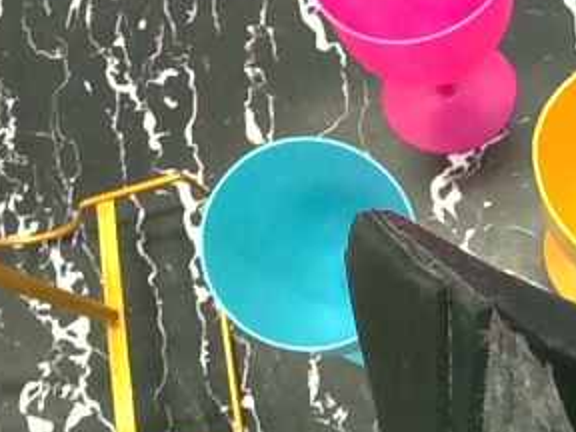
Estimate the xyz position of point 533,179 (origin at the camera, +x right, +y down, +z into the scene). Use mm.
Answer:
(131, -21, 451)

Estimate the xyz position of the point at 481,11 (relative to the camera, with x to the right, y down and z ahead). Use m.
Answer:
(0.072, -0.078, 0.304)

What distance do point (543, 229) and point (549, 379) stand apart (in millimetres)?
375

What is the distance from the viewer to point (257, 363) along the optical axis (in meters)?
0.469

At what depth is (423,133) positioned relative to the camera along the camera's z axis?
46.7 cm

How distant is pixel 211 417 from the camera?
0.470 metres

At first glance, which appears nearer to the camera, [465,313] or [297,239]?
[465,313]

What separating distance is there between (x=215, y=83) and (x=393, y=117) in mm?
121

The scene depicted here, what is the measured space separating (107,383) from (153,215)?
10.9 centimetres

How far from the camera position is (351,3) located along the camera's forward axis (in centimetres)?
36.2

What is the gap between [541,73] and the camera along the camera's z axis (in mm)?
462

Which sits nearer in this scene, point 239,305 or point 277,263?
point 239,305

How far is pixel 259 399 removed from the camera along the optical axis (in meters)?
0.464

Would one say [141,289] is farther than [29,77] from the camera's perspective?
No

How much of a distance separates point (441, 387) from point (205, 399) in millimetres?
377

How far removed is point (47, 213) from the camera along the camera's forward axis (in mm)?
533

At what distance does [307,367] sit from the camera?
461 mm

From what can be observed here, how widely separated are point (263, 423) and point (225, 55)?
234 millimetres

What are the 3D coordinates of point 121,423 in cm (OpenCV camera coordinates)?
(-9.1, 11.1, 42.8)

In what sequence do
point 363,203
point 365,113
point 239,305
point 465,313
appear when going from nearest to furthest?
point 465,313 → point 239,305 → point 363,203 → point 365,113

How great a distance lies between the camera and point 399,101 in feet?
1.559

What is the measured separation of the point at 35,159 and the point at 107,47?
9.6cm

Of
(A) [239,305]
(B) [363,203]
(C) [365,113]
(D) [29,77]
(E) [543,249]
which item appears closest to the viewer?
(A) [239,305]
